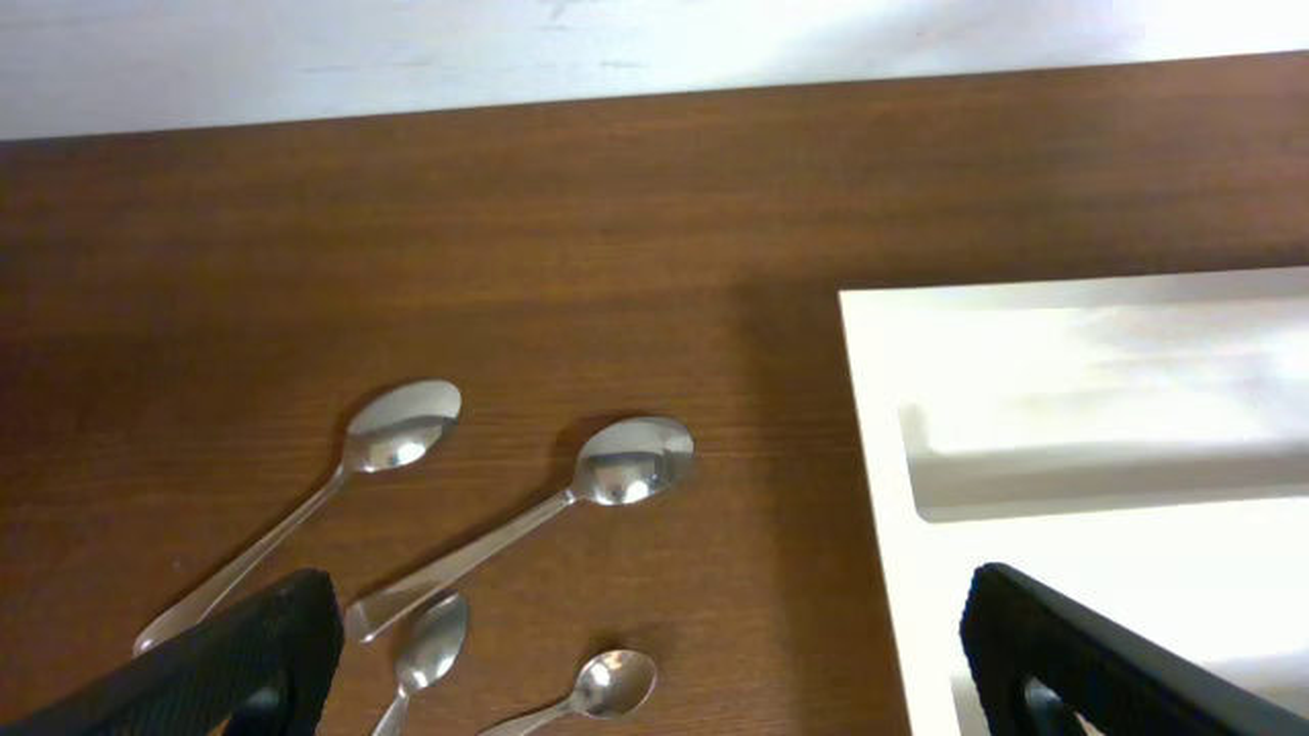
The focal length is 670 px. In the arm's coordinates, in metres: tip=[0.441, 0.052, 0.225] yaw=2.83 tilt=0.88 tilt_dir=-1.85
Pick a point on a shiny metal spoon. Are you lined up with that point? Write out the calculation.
Shiny metal spoon: pixel (405, 418)
Spot straight below the gripper: (666, 647)
Offset right in the picture ≈ -0.136 m
Offset up in the picture ≈ 0.108 m
Picture right, in the arm's axes = (cos(yaw), sin(yaw)) = (cos(2.83), sin(2.83)) = (-0.952, 0.307)
Picture up, in the arm's axes = (-sin(yaw), cos(yaw)) = (-0.307, -0.952)
Move = offset right × picture right + offset up × picture up = -0.136 × (-0.952, 0.307) + 0.108 × (-0.307, -0.952) = (0.096, -0.145) m
New position = tip + move = (0.441, 0.052) + (0.096, -0.145) = (0.537, -0.093) m
Length of the move = √(0.096² + (-0.145)²) = 0.174 m
Lined up (within 0.02 m)? 0.174 ≥ 0.02, so no
